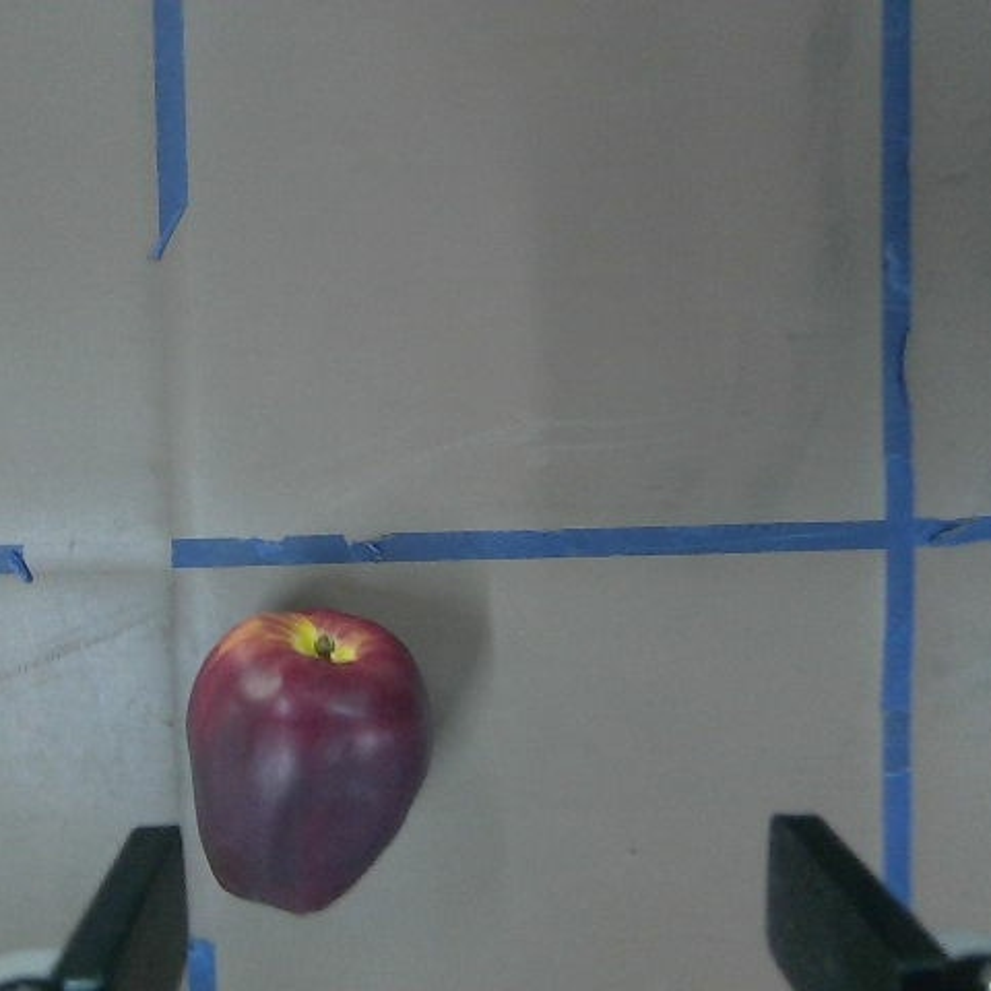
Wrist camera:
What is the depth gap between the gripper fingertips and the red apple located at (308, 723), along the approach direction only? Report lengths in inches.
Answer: Roughly 4.5 in
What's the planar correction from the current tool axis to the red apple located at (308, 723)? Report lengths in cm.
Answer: Left 3.8 cm, down 2.1 cm
